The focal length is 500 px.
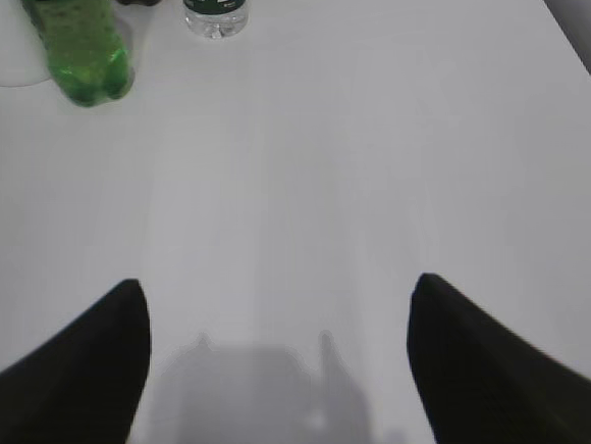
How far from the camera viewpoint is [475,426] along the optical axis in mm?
88

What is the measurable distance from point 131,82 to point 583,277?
339 mm

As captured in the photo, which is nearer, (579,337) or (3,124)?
(579,337)

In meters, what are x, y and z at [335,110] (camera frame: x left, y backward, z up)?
(-0.030, -0.372, 0.083)

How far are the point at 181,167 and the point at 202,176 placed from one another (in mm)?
16

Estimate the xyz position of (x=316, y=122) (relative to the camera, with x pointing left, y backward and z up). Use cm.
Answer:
(-1.5, -36.4, 7.2)

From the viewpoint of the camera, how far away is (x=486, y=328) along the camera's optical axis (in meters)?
0.093

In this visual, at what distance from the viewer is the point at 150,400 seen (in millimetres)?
254

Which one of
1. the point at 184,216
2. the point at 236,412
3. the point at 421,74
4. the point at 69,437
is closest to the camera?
the point at 69,437

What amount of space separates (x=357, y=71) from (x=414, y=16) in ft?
0.301

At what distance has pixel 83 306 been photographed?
0.281 metres

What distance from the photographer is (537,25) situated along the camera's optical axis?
1.420 ft

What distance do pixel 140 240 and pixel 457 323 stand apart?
0.245 metres

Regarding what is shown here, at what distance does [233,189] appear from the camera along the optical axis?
1.079 feet

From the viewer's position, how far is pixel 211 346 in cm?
27.0

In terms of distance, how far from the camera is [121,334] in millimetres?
101

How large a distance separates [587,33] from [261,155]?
1.104ft

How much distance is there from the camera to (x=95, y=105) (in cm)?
37.2

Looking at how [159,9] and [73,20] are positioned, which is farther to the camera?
[159,9]

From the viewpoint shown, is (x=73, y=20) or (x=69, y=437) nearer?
(x=69, y=437)

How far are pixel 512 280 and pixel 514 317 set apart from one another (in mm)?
24

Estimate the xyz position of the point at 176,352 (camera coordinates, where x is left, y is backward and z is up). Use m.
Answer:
(0.063, -0.267, -0.069)

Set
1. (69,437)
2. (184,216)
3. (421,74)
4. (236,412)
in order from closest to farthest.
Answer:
(69,437), (236,412), (184,216), (421,74)
